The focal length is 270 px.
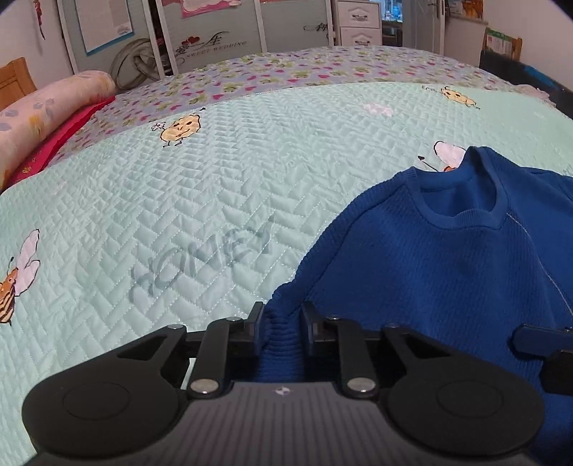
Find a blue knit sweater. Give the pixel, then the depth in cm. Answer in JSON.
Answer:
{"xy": [429, 258], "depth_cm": 16.4}

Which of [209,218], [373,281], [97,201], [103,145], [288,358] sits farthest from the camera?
[103,145]

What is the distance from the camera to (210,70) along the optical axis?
82.8cm

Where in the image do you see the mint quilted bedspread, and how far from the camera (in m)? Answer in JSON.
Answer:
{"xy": [178, 200], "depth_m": 0.254}

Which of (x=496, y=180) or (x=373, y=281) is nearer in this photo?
(x=373, y=281)

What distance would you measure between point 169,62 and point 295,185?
200.8 cm

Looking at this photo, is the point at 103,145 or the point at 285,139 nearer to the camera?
the point at 285,139

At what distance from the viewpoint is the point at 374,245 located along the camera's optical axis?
16.8cm

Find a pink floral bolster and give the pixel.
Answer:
(39, 111)

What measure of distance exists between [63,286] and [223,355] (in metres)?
0.227

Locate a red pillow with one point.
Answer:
[53, 143]

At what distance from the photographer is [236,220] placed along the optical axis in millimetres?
223

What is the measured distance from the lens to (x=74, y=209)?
279mm

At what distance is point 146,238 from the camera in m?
0.222

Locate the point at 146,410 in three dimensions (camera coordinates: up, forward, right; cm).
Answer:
(-4.0, 4.9, -3.3)

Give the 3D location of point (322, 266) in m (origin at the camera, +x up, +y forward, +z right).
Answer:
(-0.015, 0.159, 0.025)

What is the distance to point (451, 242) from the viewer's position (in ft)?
0.523

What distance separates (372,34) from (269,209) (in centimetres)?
229.0

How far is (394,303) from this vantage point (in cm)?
14.8

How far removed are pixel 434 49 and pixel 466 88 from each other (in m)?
2.085

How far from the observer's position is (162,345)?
0.260 ft
